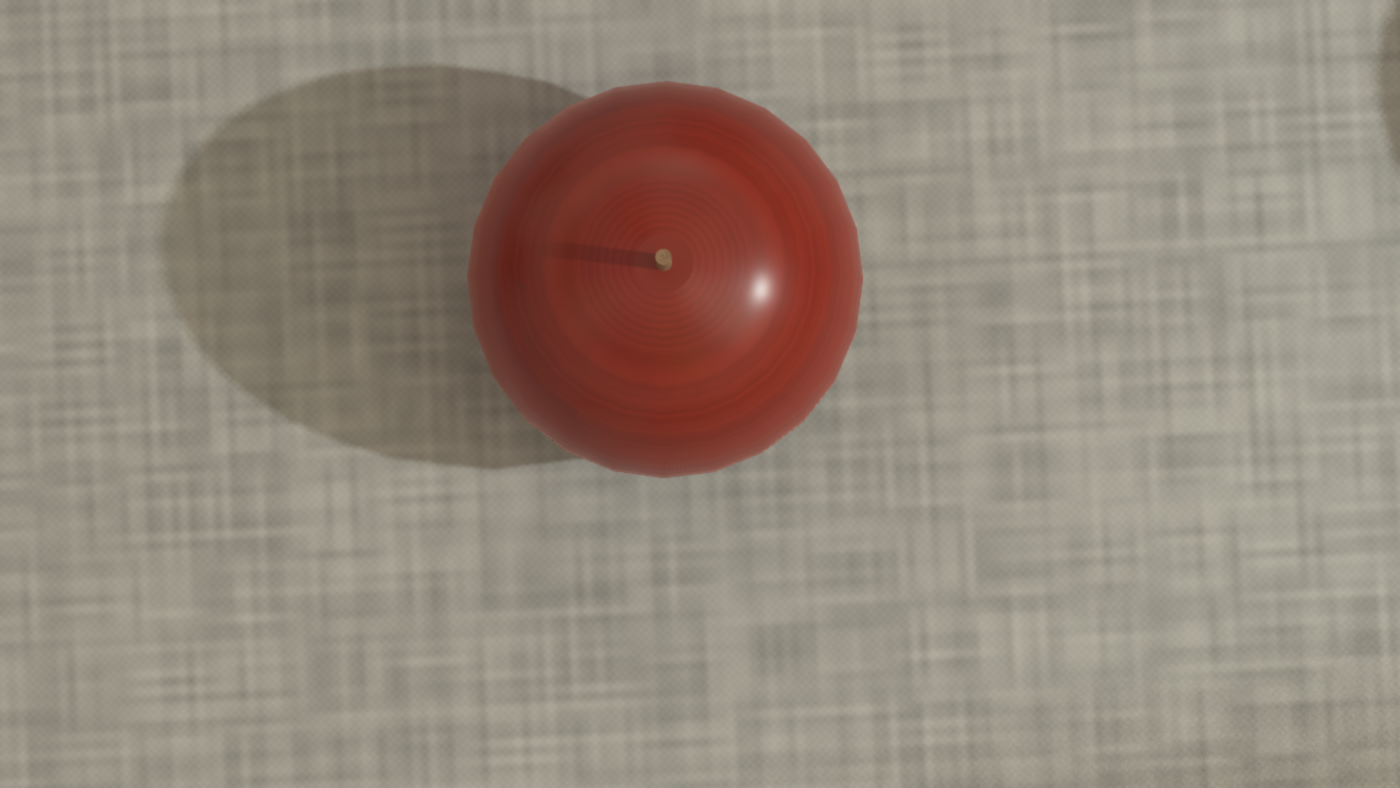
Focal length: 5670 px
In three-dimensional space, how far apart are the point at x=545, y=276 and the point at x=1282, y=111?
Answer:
Roughly 138 mm
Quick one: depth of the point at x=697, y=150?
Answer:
Roughly 897 mm
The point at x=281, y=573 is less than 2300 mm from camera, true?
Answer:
Yes
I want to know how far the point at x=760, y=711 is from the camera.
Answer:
Roughly 945 mm
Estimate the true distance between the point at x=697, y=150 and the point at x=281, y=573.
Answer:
Roughly 110 mm
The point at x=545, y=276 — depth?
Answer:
Roughly 896 mm
